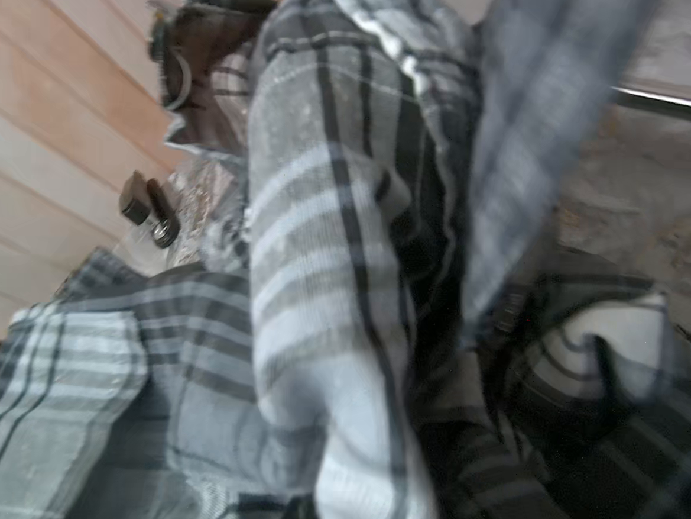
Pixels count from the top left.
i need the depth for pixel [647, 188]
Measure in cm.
24.6 centimetres
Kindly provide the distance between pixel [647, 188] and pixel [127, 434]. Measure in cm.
30.5 centimetres
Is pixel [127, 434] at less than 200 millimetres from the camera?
Yes
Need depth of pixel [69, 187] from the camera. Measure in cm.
61.1 centimetres
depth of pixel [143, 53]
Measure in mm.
607 millimetres
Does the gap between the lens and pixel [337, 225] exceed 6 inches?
No
